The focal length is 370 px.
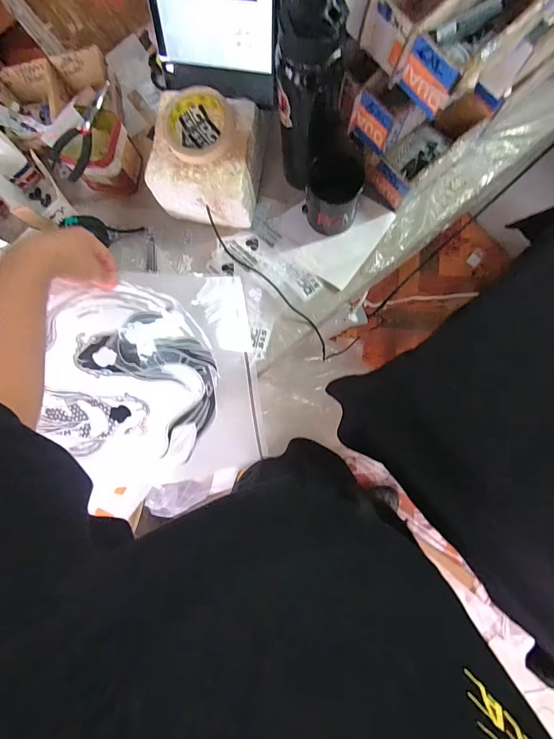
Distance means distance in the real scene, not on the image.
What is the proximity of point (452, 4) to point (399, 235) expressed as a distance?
0.867 feet

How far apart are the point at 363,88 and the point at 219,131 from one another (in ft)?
0.63

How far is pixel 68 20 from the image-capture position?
70.2cm

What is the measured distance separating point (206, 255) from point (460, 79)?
398 millimetres

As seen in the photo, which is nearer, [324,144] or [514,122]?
[324,144]

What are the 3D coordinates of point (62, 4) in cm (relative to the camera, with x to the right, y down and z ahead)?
(-41.0, -69.9, 70.5)

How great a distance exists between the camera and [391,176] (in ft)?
1.76

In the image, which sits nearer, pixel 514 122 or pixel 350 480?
pixel 350 480

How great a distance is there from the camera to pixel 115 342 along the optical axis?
1.655 ft

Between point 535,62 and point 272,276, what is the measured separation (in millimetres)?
452

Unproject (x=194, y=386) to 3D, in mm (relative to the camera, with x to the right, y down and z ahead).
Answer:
(-123, 26, 551)

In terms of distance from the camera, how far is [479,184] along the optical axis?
23.05 inches

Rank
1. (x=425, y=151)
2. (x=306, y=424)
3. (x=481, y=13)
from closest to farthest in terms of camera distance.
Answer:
(x=481, y=13)
(x=425, y=151)
(x=306, y=424)

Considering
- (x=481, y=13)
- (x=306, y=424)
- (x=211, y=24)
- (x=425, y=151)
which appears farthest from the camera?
(x=306, y=424)

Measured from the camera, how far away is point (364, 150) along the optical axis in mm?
540

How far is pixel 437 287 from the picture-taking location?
4.236 ft

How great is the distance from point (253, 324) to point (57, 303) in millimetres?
271

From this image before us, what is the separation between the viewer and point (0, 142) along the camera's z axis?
1.803ft

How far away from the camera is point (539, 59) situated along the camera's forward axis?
0.49 m

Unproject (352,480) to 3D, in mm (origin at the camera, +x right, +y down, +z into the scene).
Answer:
(105, 155, 515)

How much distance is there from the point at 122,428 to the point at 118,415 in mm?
19

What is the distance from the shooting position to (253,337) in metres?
0.59

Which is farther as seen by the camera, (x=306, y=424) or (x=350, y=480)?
(x=306, y=424)
